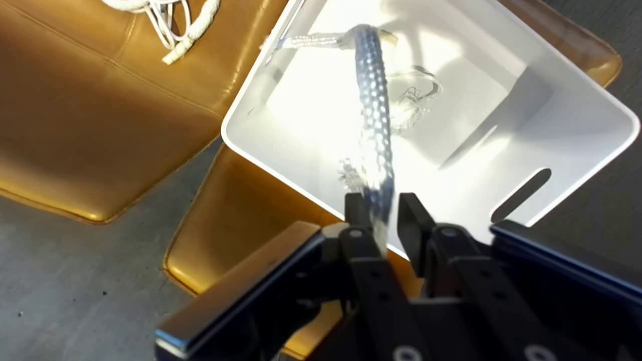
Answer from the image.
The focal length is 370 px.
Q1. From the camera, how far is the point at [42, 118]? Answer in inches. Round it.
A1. 18in

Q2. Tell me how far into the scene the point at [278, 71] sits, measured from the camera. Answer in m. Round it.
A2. 0.55m

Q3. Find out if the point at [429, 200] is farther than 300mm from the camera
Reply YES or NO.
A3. YES

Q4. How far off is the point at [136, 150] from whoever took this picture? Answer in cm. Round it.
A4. 48cm

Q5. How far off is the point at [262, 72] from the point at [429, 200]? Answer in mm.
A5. 358mm

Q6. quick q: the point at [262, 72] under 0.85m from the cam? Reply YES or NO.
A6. YES

